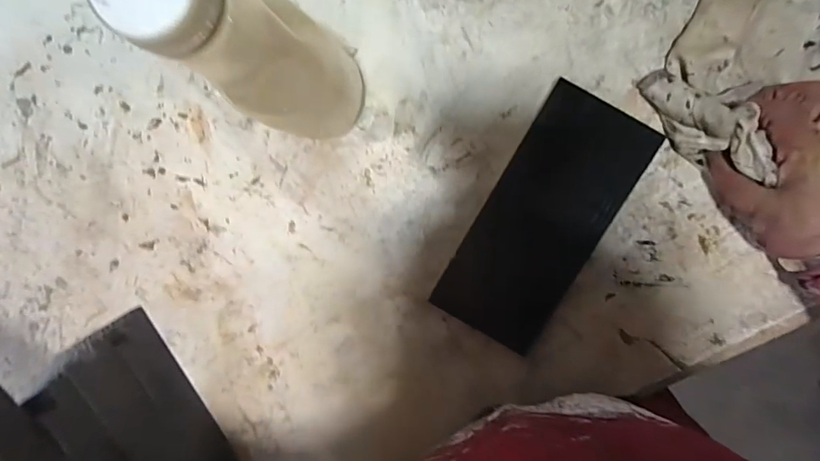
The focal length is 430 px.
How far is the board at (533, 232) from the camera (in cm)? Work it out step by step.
Opposite edges: (612, 105), (478, 331)
Actual size: about 21.3 cm
Size in pixels = sqrt((612 - 478)^2 + (331 - 105)^2) = 263 px
Distance = focal length * actual size / size in pixels = 430 * 21.3 / 263 = 34.8 cm
